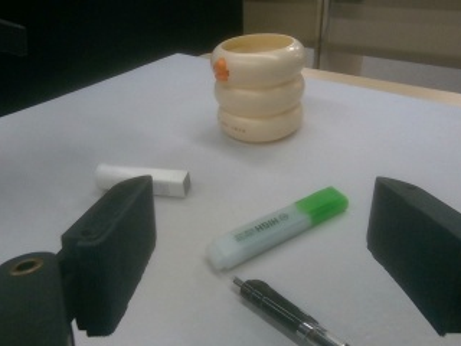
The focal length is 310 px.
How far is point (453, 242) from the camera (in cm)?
6.5
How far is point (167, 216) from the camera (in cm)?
27.3
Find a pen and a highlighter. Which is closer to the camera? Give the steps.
Pen: at (297, 322), depth ≈ 18.0 cm
Highlighter: at (252, 238), depth ≈ 22.7 cm
Depths: 18.0 < 22.7
Closer: pen
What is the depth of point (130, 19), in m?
0.94
